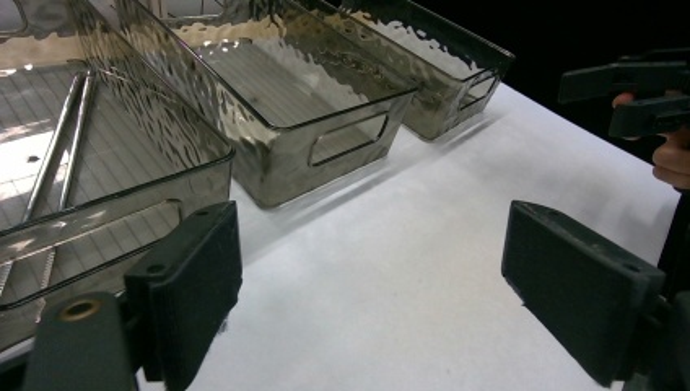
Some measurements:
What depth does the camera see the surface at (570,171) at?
I'd say 42.2 centimeters.
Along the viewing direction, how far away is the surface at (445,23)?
Close to 47.1 centimeters.
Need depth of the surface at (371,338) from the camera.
Depth: 21.8 centimeters.
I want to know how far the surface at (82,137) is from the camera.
Maybe 27.0 centimeters.
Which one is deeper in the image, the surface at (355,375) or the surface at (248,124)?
Probably the surface at (248,124).
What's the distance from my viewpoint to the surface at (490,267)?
Somewhere near 28.2 centimeters.
